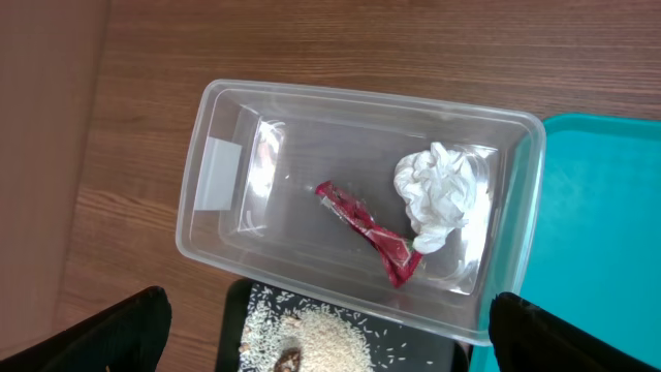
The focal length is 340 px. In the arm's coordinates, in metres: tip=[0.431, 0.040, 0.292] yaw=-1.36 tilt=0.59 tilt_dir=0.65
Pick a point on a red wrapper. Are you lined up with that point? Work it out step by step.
Red wrapper: pixel (400, 258)
Spot straight below the gripper: (400, 237)
Error right in the picture ≈ -0.002 m
Error up in the picture ≈ -0.023 m
Picture right, in the arm's axes = (cos(yaw), sin(yaw)) = (cos(-1.36), sin(-1.36)) = (0.209, -0.978)
Picture up, in the arm's axes = (-sin(yaw), cos(yaw)) = (0.978, 0.209)
Move = error right × picture right + error up × picture up = -0.002 × (0.209, -0.978) + (-0.023) × (0.978, 0.209) = (-0.023, -0.003) m
Target = tip + move = (0.431, 0.040) + (-0.023, -0.003) = (0.408, 0.037) m
Length of the move = √((-0.023)² + (-0.003)²) = 0.023 m
Lined up (within 0.02 m)? 0.023 ≥ 0.02, so no
